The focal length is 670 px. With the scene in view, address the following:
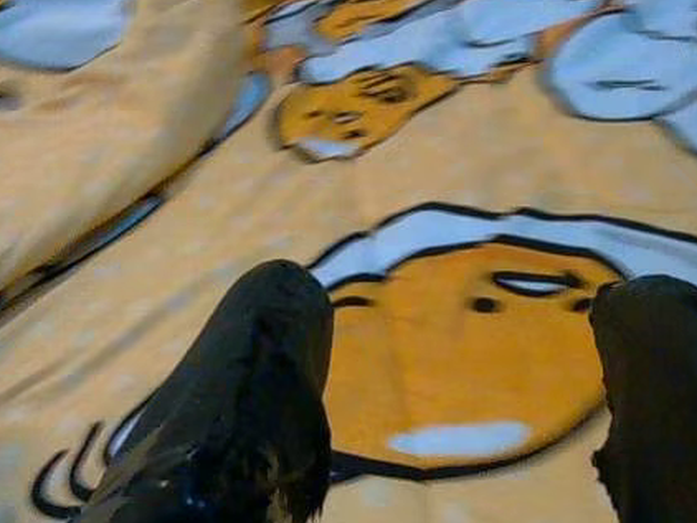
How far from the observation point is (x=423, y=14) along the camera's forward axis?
55.3cm

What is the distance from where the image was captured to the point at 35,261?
367 millimetres

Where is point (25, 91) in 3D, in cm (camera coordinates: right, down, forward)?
(-25.0, -13.3, 53.8)

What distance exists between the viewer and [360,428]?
248 millimetres

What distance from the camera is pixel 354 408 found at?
0.25 meters

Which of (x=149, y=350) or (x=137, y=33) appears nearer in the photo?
(x=149, y=350)

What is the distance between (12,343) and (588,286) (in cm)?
27.5

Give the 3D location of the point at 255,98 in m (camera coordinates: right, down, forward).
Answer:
(-0.067, -0.118, 0.484)

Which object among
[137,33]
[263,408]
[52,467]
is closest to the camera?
[263,408]

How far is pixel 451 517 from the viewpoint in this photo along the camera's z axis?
21.5 centimetres

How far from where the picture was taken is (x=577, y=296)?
10.30 inches

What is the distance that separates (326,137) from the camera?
16.51 inches

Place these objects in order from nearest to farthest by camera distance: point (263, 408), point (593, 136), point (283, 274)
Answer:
point (263, 408), point (283, 274), point (593, 136)

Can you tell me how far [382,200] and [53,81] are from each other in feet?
1.11

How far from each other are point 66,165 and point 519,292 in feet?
0.92

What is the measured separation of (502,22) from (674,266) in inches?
11.53

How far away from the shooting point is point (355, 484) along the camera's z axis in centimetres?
23.4

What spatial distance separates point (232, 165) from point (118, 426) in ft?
0.61

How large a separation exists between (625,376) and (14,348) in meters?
0.32

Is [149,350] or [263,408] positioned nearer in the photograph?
[263,408]

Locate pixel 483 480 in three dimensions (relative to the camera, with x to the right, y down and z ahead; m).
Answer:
(0.045, 0.073, 0.220)

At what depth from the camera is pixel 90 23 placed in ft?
1.85

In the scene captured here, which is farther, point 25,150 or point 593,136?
point 25,150
